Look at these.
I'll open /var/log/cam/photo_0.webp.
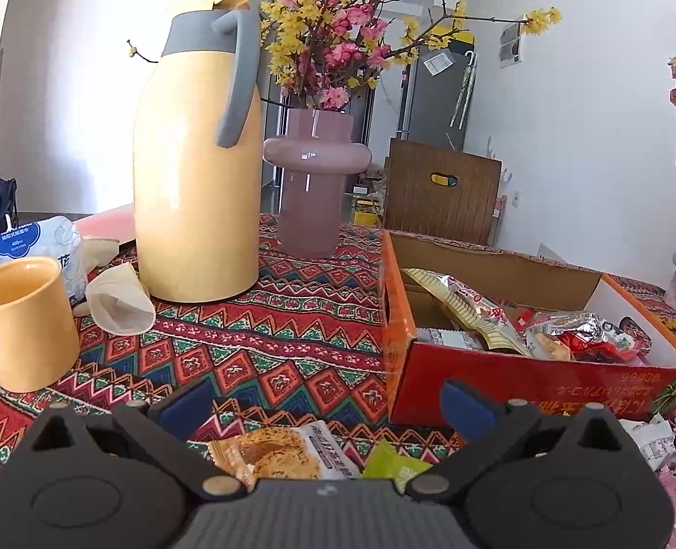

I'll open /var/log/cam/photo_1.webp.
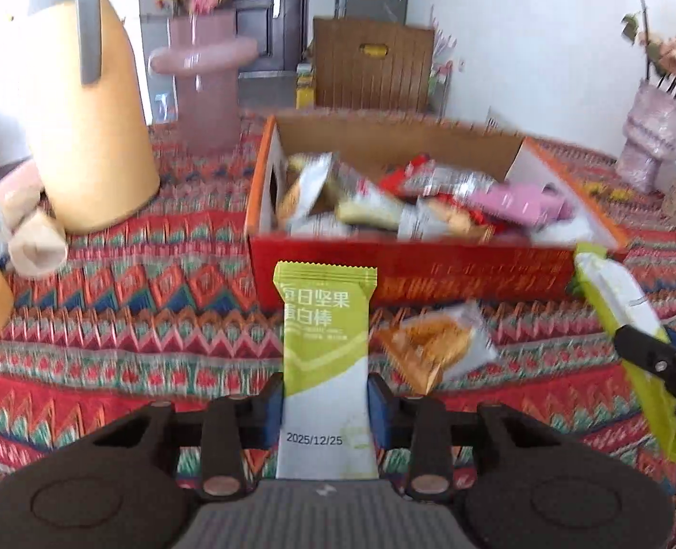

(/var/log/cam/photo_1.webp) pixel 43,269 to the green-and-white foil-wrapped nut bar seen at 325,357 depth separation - 138 millimeters
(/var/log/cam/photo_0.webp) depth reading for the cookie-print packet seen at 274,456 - 172 millimeters
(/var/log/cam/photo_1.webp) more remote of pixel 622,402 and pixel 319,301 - Pixel 622,402
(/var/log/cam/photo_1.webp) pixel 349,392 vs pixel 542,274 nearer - Pixel 349,392
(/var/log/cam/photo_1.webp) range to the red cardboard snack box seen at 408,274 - 241 millimeters
